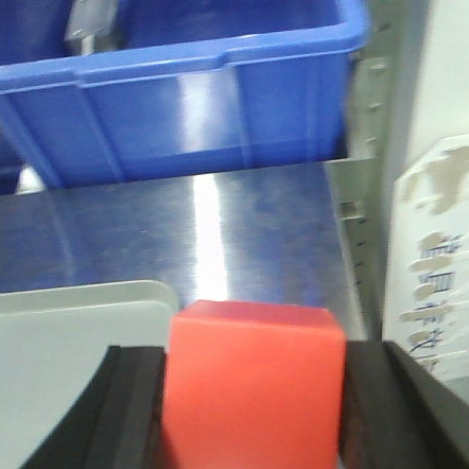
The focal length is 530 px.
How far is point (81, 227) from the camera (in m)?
0.493
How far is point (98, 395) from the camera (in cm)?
9.5
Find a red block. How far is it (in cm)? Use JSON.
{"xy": [257, 372], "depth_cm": 9.7}
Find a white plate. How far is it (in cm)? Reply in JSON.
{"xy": [468, 264], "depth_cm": 92.0}
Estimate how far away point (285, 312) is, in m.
0.110
